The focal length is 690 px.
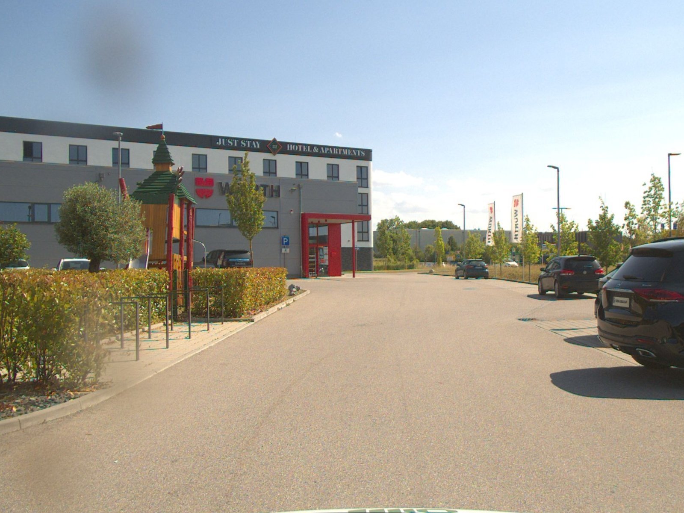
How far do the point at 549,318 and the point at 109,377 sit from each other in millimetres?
11483

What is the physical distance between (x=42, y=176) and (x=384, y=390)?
38.1 metres

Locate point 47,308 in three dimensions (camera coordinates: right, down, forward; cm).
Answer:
(-304, 52, 725)

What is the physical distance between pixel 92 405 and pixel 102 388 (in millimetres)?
638

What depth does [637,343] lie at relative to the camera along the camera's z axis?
8198 mm

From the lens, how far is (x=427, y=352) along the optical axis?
35.8ft

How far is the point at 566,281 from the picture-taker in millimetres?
24591

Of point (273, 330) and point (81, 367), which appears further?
point (273, 330)

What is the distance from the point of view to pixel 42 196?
40827 mm

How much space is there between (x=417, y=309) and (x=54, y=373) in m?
13.3

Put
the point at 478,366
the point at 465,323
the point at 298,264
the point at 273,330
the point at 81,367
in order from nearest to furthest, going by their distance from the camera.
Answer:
the point at 81,367 < the point at 478,366 < the point at 273,330 < the point at 465,323 < the point at 298,264

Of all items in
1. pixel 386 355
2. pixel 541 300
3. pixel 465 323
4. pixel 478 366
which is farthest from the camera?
pixel 541 300

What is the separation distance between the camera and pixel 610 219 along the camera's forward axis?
39.9 metres

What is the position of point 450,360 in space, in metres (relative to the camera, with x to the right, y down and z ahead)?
(1.59, 1.45, 10.08)

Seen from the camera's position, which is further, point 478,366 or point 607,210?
point 607,210

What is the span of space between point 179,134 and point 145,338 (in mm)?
65117

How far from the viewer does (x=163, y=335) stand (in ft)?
43.2

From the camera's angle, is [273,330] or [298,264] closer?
[273,330]

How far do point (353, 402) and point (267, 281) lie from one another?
12208mm

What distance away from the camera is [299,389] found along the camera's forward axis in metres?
7.72

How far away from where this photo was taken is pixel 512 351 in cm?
1107

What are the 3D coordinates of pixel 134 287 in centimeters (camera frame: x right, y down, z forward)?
(-400, 57, 1347)

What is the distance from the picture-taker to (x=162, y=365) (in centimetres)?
943
